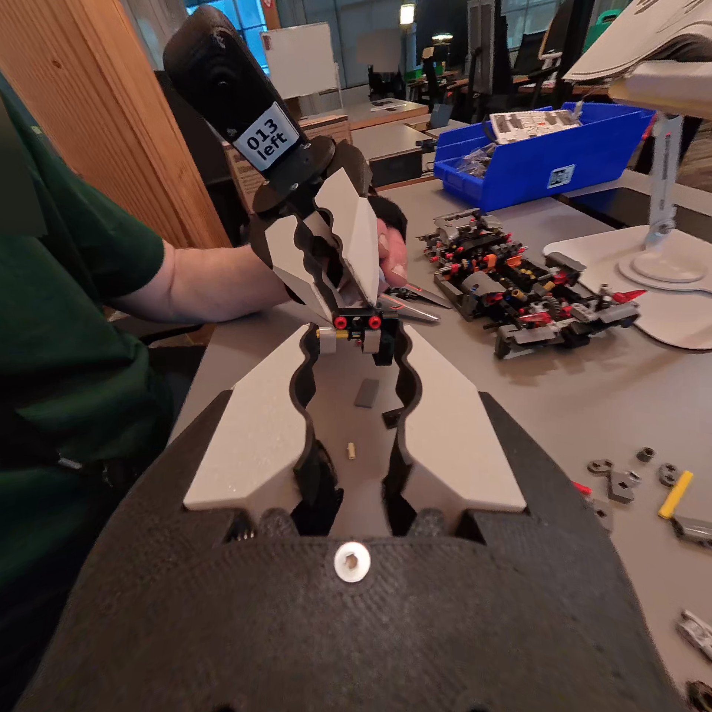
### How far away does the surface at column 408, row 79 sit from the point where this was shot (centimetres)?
489.2 cm

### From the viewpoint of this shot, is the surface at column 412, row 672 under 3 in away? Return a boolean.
true

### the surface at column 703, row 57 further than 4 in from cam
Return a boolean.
true

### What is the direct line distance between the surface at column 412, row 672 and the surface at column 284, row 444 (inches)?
1.9 in

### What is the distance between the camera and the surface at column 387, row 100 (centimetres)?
229.6 cm

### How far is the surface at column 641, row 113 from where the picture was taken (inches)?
18.6 in

